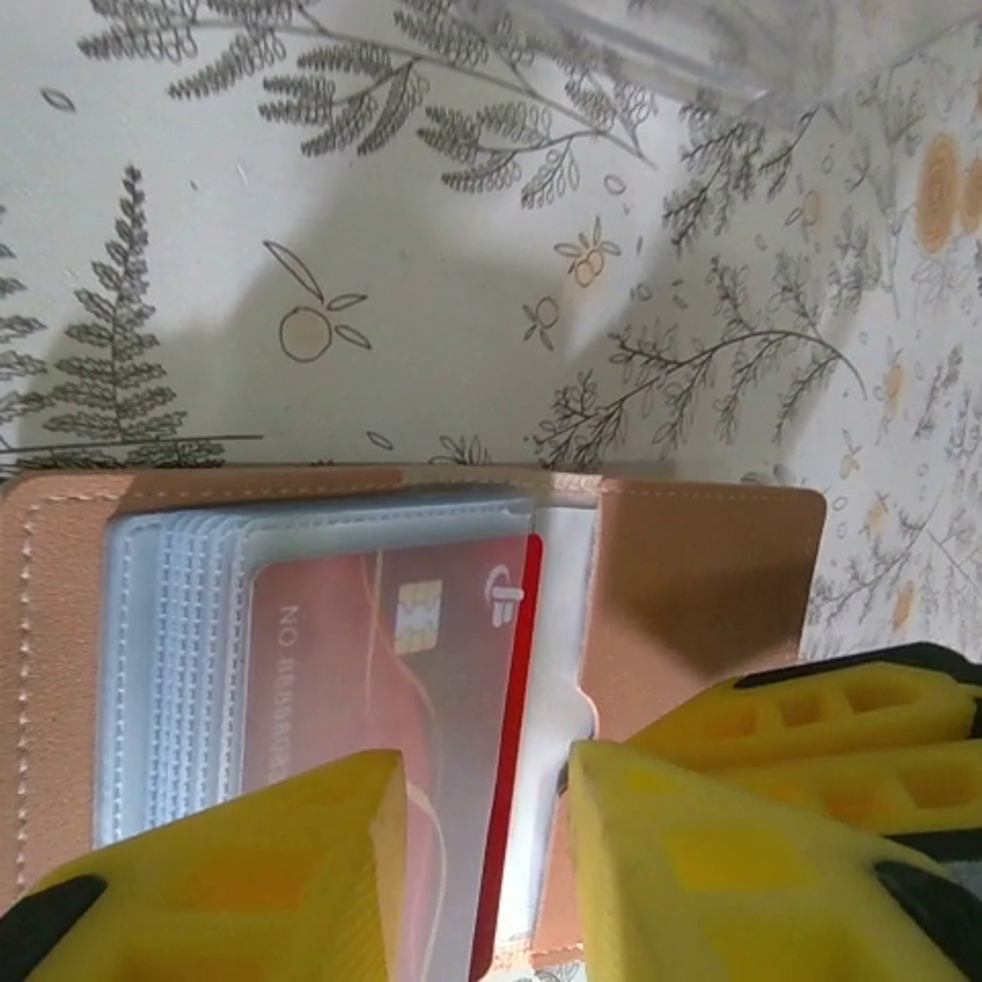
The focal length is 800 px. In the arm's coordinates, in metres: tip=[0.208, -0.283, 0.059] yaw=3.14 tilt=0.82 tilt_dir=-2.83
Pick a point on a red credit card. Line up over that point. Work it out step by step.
Red credit card: pixel (391, 645)
Where the gripper would land: (345, 704)
Error right in the picture ~ 0.008 m
Error up in the picture ~ 0.006 m
Picture right, in the arm's axes = (cos(yaw), sin(yaw)) = (cos(3.14), sin(3.14)) = (-1.000, 0.002)
Picture up, in the arm's axes = (-sin(yaw), cos(yaw)) = (-0.002, -1.000)
Move = error right * picture right + error up * picture up = 0.008 * (-1.000, 0.002) + 0.006 * (-0.002, -1.000) = (-0.008, -0.006) m
Target = tip + move = (0.208, -0.283) + (-0.008, -0.006) = (0.200, -0.289) m
Length of the move = sqrt((-0.008)**2 + (-0.006)**2) = 0.010 m
Lined up before the move (within 0.02 m)? 0.010 < 0.02, so yes
